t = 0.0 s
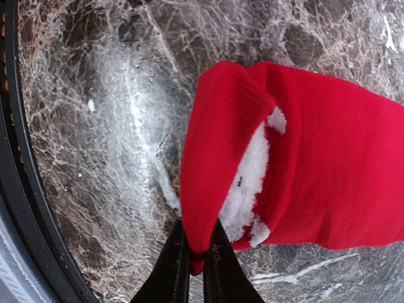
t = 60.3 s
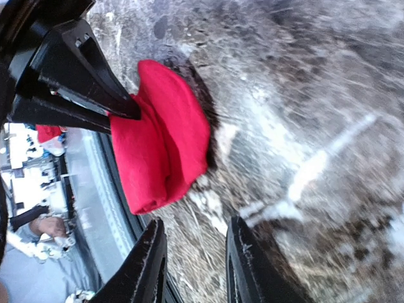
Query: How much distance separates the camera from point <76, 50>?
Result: Approximately 85 mm.
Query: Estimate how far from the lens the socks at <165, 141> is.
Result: 125 mm or so.
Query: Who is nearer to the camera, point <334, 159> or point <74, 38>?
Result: It's point <334, 159>.
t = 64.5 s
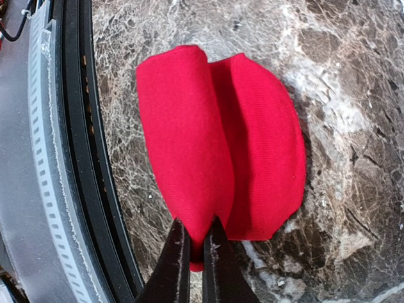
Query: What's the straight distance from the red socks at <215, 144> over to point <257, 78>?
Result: It's about 30 mm.
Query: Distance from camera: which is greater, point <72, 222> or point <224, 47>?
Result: Point <72, 222> sits farther back.
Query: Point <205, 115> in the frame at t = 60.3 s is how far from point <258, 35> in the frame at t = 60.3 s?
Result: Best guess: 45 mm.
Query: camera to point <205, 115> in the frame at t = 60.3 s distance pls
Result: I'd say 104 mm.
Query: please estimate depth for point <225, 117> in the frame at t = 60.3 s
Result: Depth: 94 mm.
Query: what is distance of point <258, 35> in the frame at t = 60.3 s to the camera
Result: About 74 mm.
